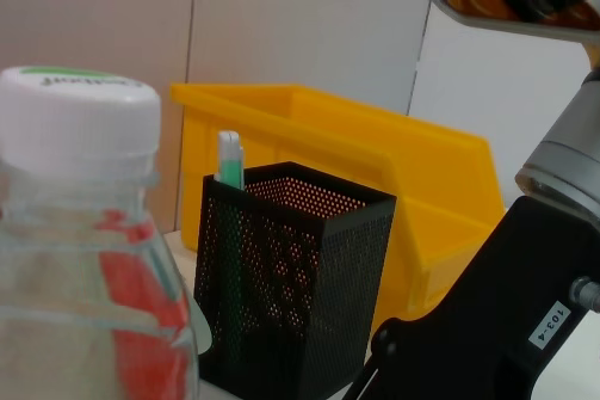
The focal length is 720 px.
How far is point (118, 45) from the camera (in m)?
0.48
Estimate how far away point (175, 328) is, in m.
0.18
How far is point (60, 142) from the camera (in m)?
0.14
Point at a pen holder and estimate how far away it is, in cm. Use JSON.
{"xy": [292, 245], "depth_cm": 33.6}
